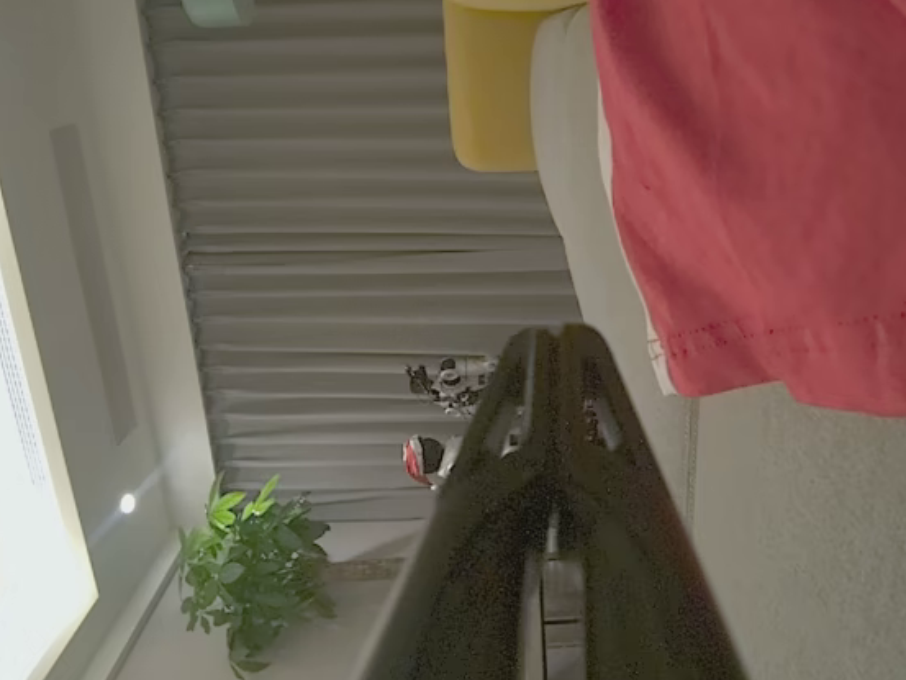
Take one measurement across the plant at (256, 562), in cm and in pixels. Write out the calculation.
Real size ≈ 70.2 cm
Endpoints: (187, 615), (312, 520)
Size in the image = √((312 − 187)² + (615 − 520)²) = 157 px
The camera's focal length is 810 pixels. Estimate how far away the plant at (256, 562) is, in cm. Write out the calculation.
Distance = focal length × real size ÷ size in the image = 810 × 70.2 ÷ 157 = 362.2 cm
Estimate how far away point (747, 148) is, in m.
0.171
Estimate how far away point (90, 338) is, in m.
3.762
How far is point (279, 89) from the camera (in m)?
3.824
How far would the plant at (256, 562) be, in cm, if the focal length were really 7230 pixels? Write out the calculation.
Distance = focal length × real size ÷ size in the image = 7230 × 70.2 ÷ 157 = 3232.8 cm
